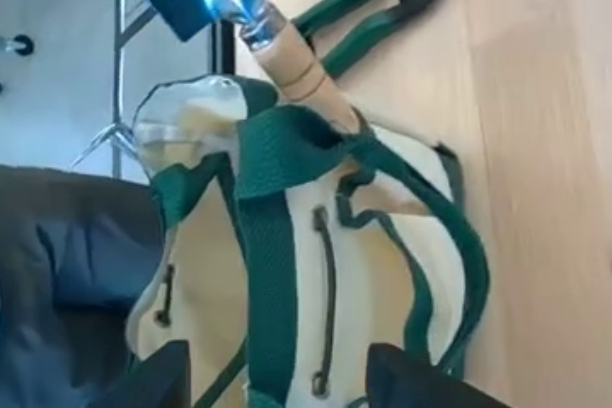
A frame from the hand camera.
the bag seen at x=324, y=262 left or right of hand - Right.
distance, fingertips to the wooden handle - 11.7 cm.
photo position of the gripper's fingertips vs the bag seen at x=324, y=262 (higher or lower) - Lower.
